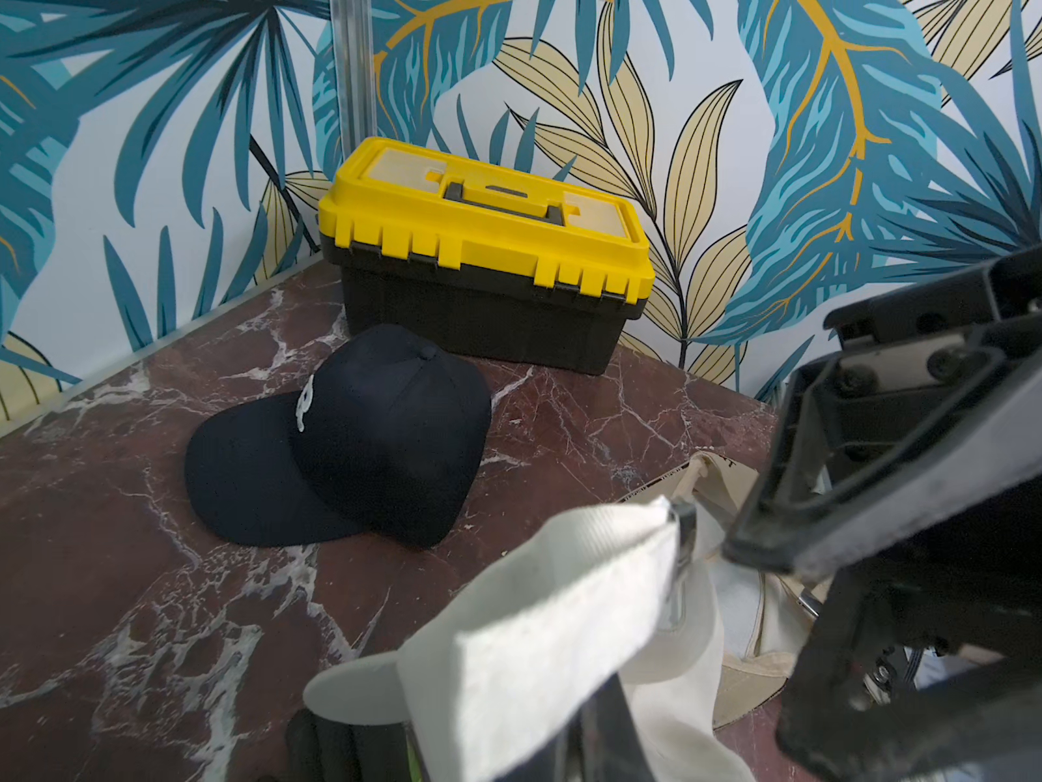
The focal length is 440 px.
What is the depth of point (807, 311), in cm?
63.6
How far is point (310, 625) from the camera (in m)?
0.315
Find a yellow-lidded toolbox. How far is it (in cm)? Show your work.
Pixel: (501, 259)
Opposite edges: (320, 224), (645, 303)
Apparent size = √((645 − 320)² + (303 − 224)²) = 334 px
Real size ≈ 34.7 cm
Distance = focal length × real size / apparent size = 440 × 34.7 / 334 = 45.7 cm
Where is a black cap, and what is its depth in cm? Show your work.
Pixel: (353, 454)
Opposite edges: (193, 434), (485, 435)
Apparent size = √((485 − 193)² + (435 − 434)²) = 292 px
Real size ≈ 24.4 cm
Distance = focal length × real size / apparent size = 440 × 24.4 / 292 = 36.8 cm
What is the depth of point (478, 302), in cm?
50.4
